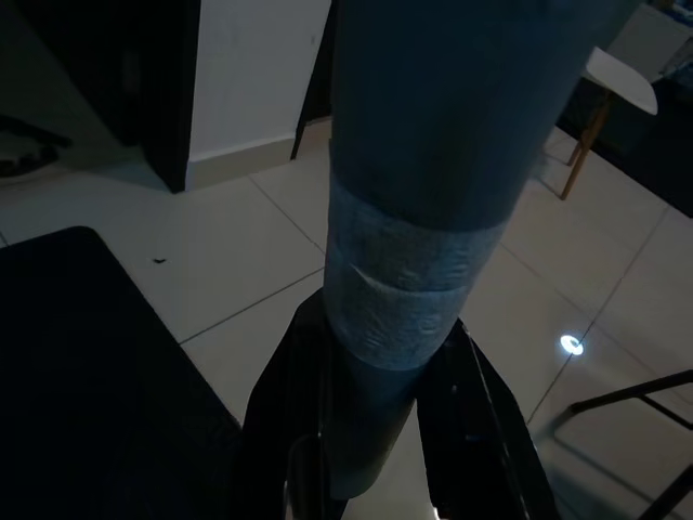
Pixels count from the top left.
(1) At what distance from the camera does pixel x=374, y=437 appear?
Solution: around 8.7cm
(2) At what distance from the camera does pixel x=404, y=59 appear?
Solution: around 4.5cm
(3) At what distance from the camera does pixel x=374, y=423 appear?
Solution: around 8.2cm
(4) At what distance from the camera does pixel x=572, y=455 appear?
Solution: around 92.3cm
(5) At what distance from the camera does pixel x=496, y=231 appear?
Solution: around 6.4cm
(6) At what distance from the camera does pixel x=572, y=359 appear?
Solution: around 109.0cm
